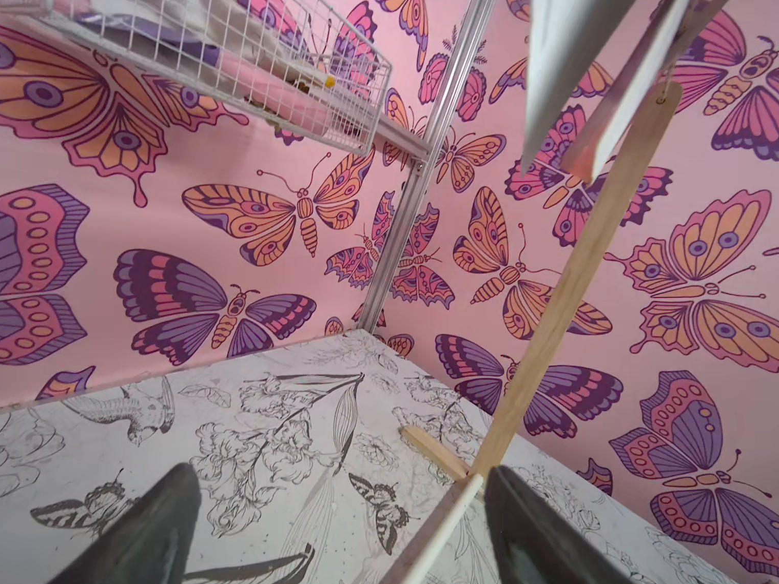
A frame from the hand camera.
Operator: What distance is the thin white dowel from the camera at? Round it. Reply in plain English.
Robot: The thin white dowel sits about 0.31 metres away.
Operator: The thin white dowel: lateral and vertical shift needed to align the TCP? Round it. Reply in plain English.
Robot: I'd say 0.07 metres right and 0.27 metres down.
